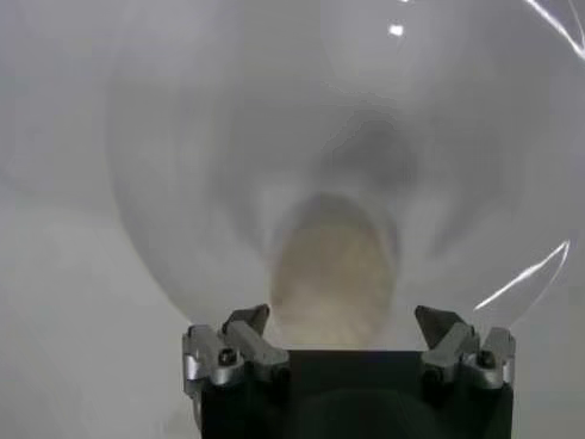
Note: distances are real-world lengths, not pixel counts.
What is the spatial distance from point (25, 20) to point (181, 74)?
0.108 meters

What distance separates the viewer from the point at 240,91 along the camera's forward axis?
26.0cm

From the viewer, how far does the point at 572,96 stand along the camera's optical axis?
24.8 centimetres

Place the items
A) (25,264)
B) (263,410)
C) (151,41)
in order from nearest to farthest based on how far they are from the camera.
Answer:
(263,410), (151,41), (25,264)

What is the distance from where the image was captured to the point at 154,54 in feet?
0.815

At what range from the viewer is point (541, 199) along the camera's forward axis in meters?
0.259

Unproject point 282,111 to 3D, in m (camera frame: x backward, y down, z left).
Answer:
(-0.261, -0.072, 0.006)

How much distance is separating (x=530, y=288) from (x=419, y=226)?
3.68 inches

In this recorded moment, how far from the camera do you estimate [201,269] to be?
0.877 feet

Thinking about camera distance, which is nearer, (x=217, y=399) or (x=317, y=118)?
(x=217, y=399)

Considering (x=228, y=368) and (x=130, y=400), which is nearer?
(x=228, y=368)

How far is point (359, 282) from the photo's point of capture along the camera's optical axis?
26.6 cm

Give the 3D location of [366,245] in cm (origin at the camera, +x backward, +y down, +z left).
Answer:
(-26.6, 1.8, -5.1)

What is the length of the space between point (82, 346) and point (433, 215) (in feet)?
0.851

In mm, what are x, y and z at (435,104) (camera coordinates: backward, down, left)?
(-257, -78, -97)

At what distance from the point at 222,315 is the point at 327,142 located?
13.7 centimetres

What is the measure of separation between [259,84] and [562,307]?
0.873 ft

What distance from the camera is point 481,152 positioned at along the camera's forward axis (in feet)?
0.847

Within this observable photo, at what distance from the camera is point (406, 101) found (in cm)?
25.7

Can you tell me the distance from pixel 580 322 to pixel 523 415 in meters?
0.081

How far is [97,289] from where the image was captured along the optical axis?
0.912ft

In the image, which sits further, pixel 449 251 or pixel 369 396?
pixel 449 251

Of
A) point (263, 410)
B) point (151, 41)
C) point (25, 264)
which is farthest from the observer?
point (25, 264)
